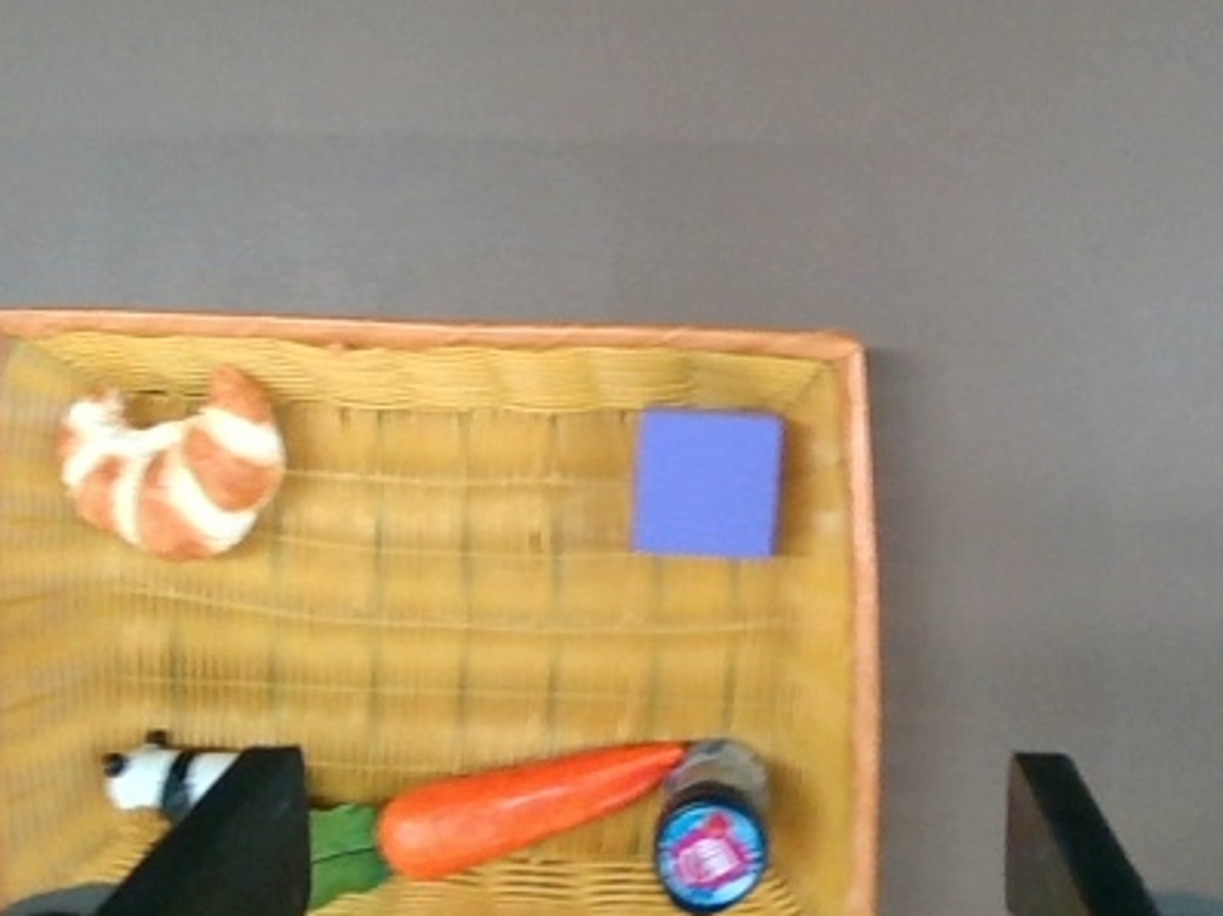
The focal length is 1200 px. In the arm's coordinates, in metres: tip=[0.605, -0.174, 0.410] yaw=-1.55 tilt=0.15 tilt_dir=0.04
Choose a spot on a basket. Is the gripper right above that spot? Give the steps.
Basket: at (437, 607)
Where the gripper would land: (717, 552)
Error right in the picture ≈ -0.135 m
Error up in the picture ≈ -0.023 m
Picture right, in the arm's axes = (cos(yaw), sin(yaw)) = (cos(-1.55), sin(-1.55)) = (0.021, -1.000)
Picture up, in the arm's axes = (-sin(yaw), cos(yaw)) = (1.000, 0.021)
Move = error right * picture right + error up * picture up = -0.135 * (0.021, -1.000) + (-0.023) * (1.000, 0.021) = (-0.026, 0.135) m
Goal = tip + move = (0.605, -0.174) + (-0.026, 0.135) = (0.579, -0.039) m
Distance to move = sqrt((-0.026)^2 + 0.135^2) = 0.137 m
Lined up (within 0.02 m)? 0.137 >= 0.02, so no
